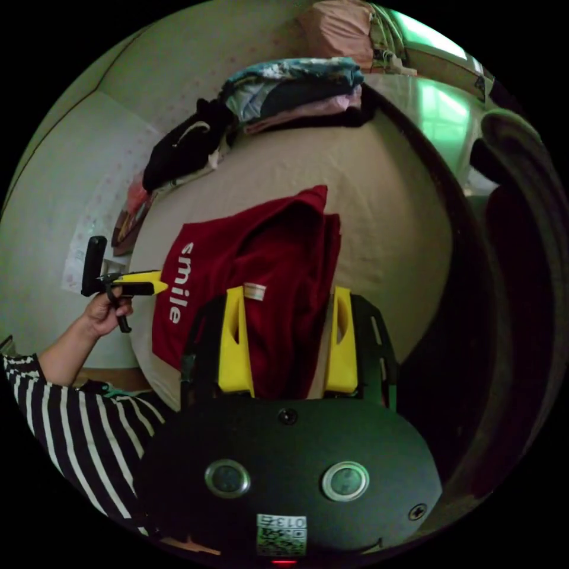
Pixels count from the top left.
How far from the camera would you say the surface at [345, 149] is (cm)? Approx. 22.8 centimetres.
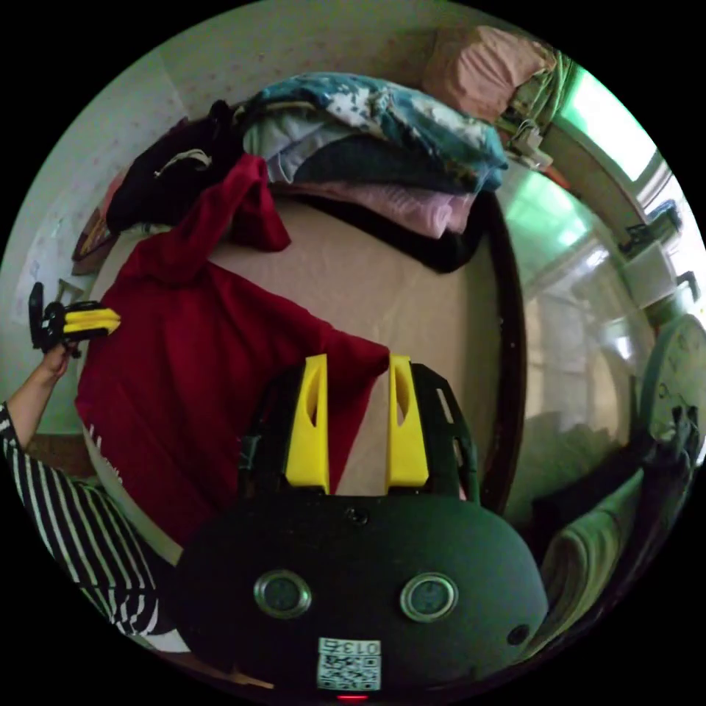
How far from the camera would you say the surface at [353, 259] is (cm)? Approx. 24.7 centimetres.
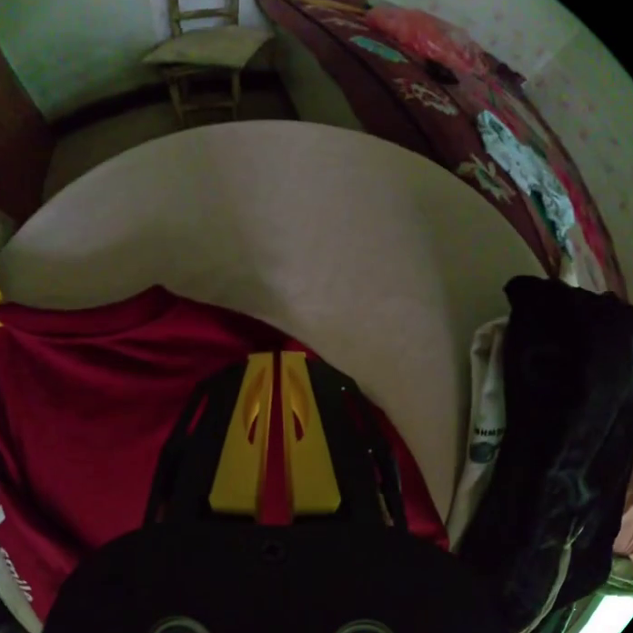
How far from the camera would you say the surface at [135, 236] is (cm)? Approx. 18.8 centimetres.
